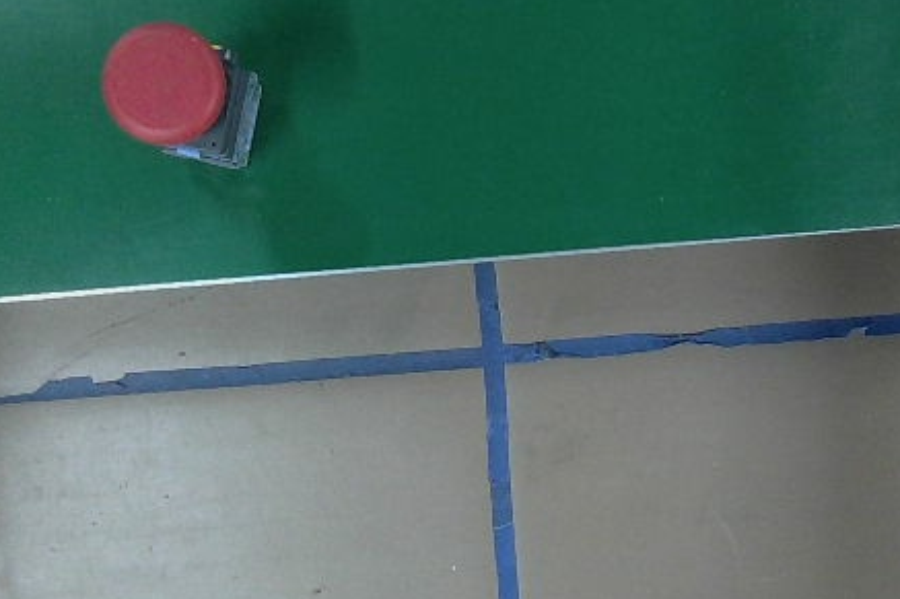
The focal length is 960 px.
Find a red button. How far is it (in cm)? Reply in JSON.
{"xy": [163, 77], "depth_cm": 30.7}
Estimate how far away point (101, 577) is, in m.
0.47
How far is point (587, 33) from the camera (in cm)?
37.6
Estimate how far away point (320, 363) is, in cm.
45.8
